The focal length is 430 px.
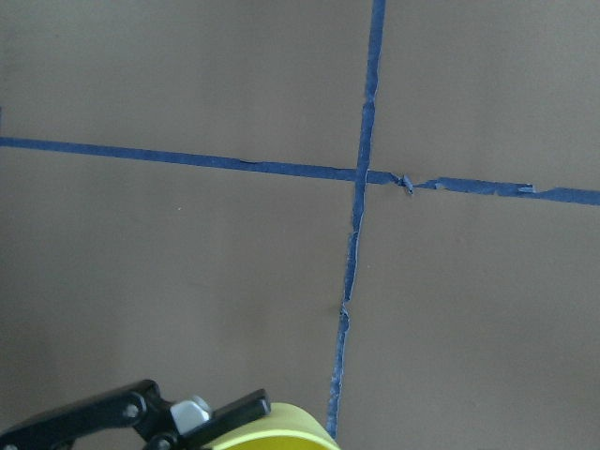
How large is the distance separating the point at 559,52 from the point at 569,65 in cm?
1.2

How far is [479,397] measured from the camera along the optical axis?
13.09 inches

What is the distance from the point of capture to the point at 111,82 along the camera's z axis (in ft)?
1.371

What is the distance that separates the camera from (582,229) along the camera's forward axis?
12.05 inches

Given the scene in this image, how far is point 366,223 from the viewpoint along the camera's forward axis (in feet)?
1.154

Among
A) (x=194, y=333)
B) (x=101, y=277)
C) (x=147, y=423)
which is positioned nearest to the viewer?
(x=147, y=423)

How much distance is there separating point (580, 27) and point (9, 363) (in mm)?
617

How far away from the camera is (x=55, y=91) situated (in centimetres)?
43.8

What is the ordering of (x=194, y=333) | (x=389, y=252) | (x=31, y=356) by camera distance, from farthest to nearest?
(x=31, y=356)
(x=194, y=333)
(x=389, y=252)

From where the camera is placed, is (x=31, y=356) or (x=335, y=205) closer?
(x=335, y=205)

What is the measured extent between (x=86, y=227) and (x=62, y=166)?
6.8 centimetres

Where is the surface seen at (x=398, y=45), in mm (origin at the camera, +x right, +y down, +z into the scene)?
(76, -138, 337)

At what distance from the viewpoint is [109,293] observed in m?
0.431

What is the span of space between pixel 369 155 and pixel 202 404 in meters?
0.231

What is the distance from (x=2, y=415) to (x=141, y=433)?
428mm

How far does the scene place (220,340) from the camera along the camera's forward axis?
1.302 ft

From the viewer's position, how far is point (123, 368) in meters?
0.431

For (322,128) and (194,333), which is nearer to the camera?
(322,128)

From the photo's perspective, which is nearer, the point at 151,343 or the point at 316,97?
the point at 316,97

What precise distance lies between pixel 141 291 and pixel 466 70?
345 mm

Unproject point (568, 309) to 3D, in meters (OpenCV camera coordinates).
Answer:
(0.192, 0.062, 0.311)

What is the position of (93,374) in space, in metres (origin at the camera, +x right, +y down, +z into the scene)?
(-0.212, 0.154, 0.442)

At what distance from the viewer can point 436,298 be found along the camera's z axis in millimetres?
338
